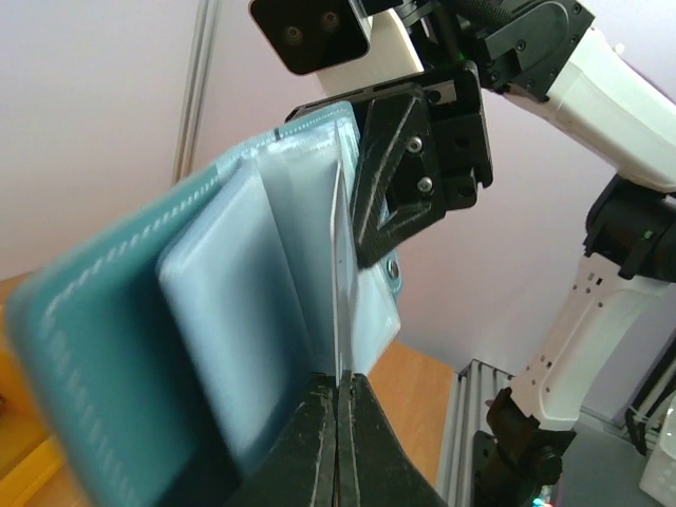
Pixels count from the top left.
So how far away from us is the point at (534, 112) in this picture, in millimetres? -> 308 millimetres.
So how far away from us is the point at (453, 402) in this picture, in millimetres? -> 701 millimetres.
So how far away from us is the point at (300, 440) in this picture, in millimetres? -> 62 millimetres.
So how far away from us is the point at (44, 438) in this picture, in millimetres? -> 428 millimetres.
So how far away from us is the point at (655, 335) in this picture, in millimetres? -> 689 millimetres.
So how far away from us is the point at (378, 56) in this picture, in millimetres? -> 194 millimetres.
